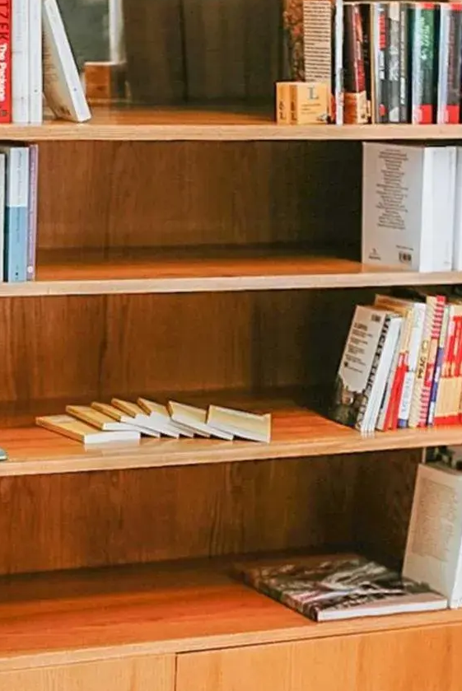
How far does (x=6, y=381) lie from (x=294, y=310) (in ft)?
1.72

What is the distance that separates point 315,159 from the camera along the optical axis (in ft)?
10.8

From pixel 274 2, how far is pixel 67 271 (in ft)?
1.89

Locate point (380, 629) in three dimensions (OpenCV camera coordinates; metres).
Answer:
(0.24, 0.45, 3.04)

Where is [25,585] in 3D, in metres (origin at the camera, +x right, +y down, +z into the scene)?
(-0.34, 0.39, 3.16)

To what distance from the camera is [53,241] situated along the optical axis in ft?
10.3

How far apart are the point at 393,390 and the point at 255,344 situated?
34 cm

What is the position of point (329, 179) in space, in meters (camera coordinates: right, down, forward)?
(0.17, -0.28, 3.28)

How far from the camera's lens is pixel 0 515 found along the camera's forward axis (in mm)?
3183

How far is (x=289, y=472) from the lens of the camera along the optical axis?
11.1ft

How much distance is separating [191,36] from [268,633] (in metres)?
0.96

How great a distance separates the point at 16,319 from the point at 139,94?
16.2 inches

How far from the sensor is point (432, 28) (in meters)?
3.01

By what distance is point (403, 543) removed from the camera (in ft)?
10.9

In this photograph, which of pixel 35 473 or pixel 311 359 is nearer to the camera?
pixel 35 473

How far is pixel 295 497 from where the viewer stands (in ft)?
11.2

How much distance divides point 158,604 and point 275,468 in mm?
400

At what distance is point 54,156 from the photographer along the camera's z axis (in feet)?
10.2

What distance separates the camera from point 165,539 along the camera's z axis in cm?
333
